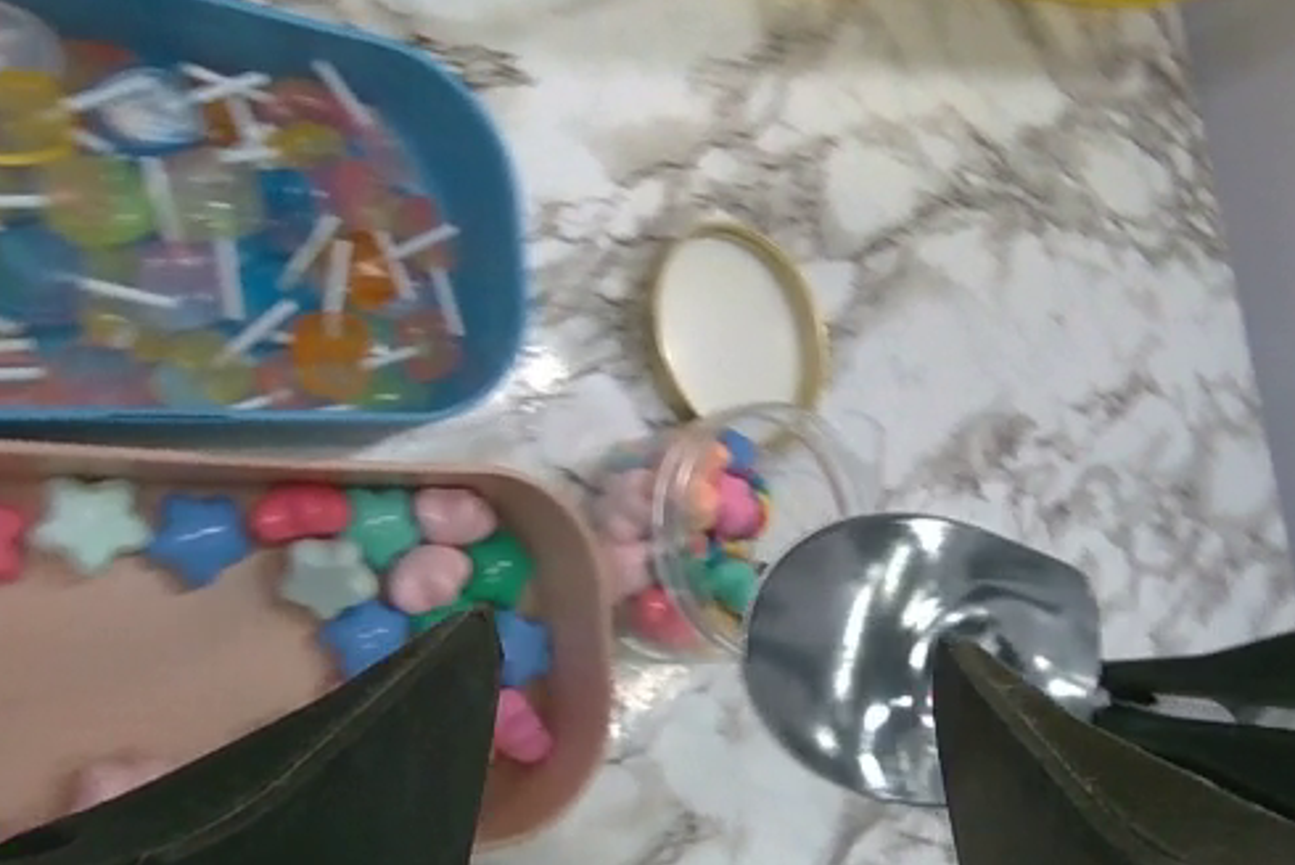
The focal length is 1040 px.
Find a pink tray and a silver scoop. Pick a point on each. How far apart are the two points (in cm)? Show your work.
Pink tray: pixel (51, 673), depth ≈ 23.8 cm
Silver scoop: pixel (849, 615), depth ≈ 20.9 cm
Offset in the image plane ≈ 18.4 cm
Depth offset = 23.8 − 20.9 = 2.9 cm
Distance = √(offset in the image plane² + depth offset²) = √(18.4² + 2.9²) = 18.6 cm
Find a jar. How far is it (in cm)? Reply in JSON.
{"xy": [704, 501], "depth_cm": 32.4}
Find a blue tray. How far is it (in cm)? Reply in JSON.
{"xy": [170, 25], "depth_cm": 24.4}
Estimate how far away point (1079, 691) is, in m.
0.252
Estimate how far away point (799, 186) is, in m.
0.435
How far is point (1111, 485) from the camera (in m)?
0.586
